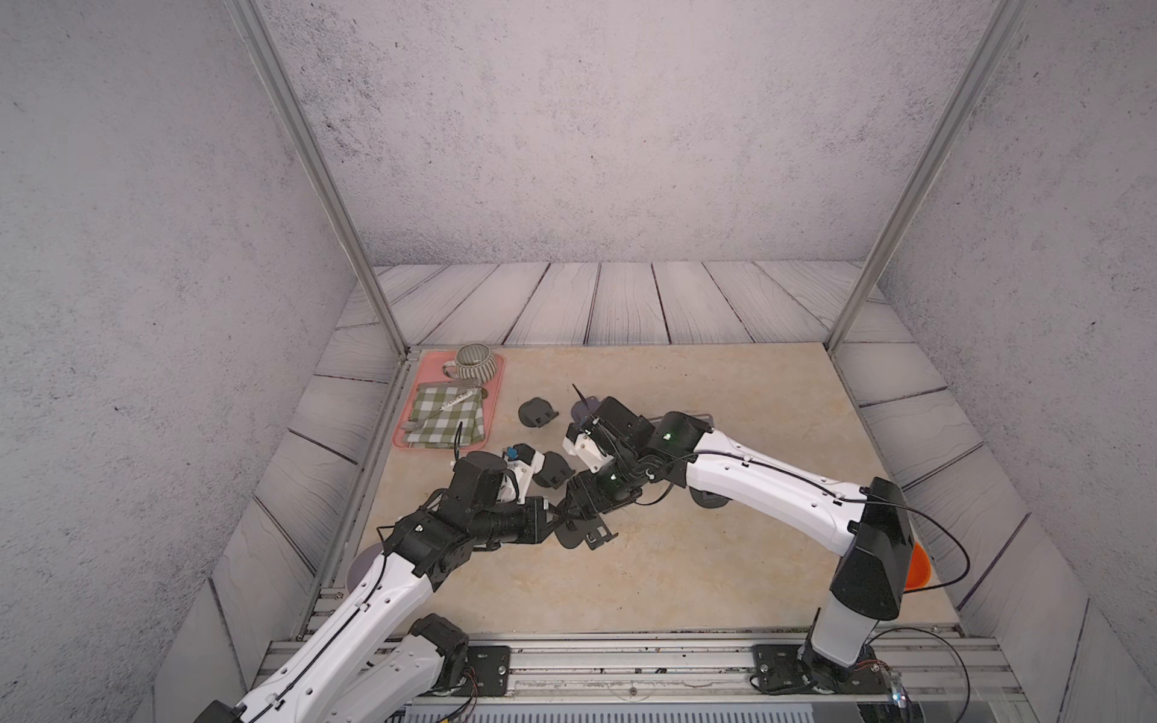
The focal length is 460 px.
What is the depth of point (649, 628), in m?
0.802
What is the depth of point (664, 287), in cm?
113.5
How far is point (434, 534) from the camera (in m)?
0.535
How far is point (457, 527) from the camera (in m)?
0.578
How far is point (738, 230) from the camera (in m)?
1.020
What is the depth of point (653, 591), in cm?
83.4
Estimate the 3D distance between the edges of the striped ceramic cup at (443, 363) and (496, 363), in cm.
13.0
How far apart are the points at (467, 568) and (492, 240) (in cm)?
69.8
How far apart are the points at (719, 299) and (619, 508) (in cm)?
69.0
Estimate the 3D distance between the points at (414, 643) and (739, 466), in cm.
50.6
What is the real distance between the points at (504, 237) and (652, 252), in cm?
34.4
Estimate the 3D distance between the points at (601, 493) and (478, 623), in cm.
36.9
